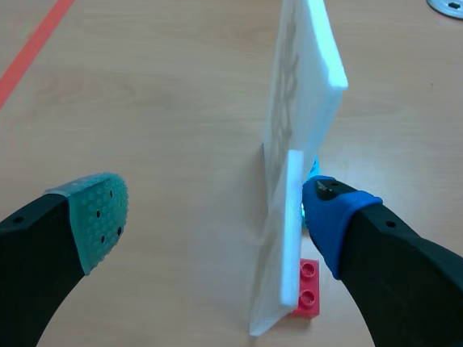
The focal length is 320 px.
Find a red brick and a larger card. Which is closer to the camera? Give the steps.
Red brick: at (308, 288), depth: about 19.4 cm
Larger card: at (304, 60), depth: about 12.0 cm
Depths: 12.0 < 19.4
Closer: larger card
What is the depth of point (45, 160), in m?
0.262
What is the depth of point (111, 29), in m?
0.357
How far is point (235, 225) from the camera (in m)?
0.233
